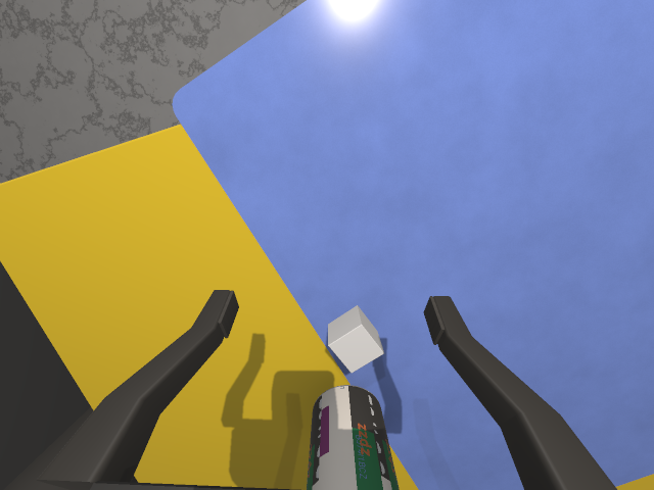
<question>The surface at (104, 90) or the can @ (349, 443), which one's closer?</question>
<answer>I'd say the can @ (349, 443).</answer>
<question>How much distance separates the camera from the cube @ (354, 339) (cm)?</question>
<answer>19.5 centimetres.</answer>
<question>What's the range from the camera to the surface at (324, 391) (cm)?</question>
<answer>Depth: 24.5 centimetres.</answer>
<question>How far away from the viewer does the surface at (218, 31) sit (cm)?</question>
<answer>Approximately 69.0 centimetres.</answer>
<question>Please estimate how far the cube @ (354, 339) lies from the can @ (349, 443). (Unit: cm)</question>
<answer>They're about 7.2 centimetres apart.</answer>
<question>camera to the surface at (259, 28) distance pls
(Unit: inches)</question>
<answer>That's 27.0 inches.</answer>
